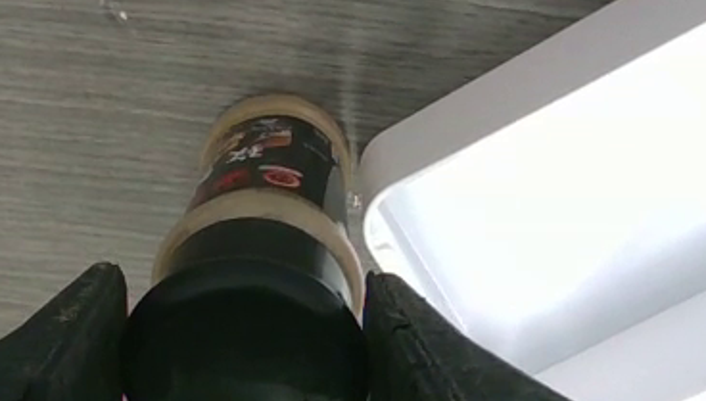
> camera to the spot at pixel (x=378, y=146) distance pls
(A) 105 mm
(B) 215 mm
(B)
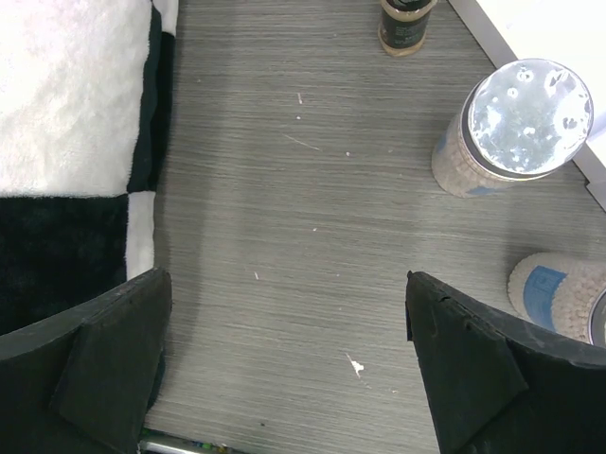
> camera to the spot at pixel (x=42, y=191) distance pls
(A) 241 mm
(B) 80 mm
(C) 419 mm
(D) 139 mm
(A)
